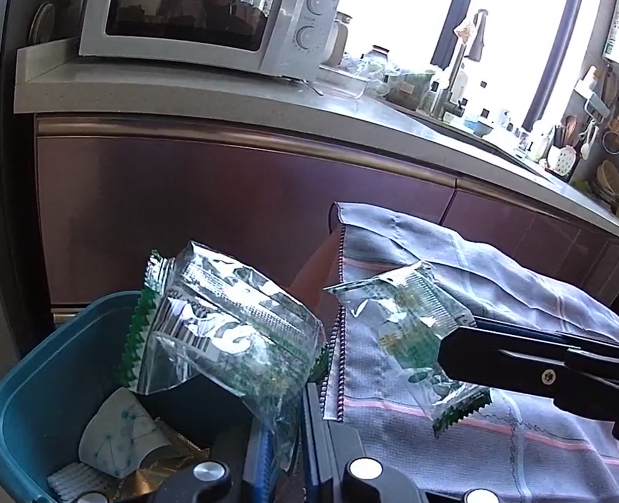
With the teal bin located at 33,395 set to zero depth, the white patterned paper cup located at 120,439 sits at 7.7 cm.
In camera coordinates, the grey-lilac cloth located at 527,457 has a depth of 19.9 cm.
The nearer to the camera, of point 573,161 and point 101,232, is point 101,232.
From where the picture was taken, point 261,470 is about 7.6 cm away.
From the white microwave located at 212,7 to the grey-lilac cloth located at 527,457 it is 74.0 cm.
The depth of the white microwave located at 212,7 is 55.4 cm.
